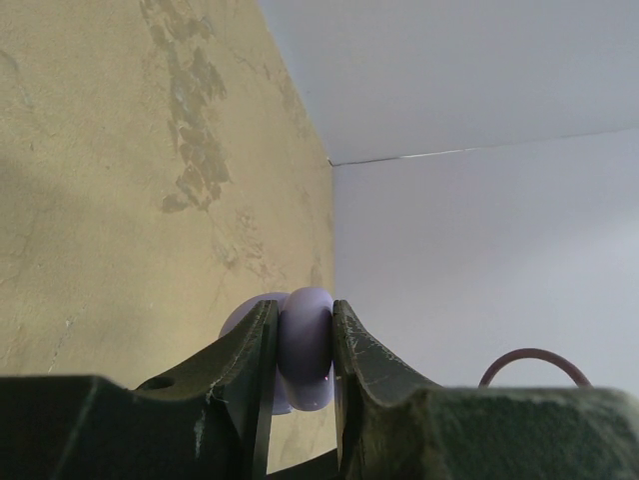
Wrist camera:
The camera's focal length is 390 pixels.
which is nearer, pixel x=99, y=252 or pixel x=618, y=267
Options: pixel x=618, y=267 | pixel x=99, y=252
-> pixel x=99, y=252
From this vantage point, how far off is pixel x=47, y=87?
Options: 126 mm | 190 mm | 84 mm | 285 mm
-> 190 mm
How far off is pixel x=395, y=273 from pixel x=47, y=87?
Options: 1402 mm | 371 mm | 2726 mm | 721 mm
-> 721 mm
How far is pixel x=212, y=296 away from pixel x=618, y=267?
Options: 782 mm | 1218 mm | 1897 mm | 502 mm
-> 782 mm
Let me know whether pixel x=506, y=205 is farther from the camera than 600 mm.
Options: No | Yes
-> Yes
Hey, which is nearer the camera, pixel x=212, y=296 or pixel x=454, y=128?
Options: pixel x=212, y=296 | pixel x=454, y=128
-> pixel x=212, y=296
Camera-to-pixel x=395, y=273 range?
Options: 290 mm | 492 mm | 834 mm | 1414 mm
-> 834 mm
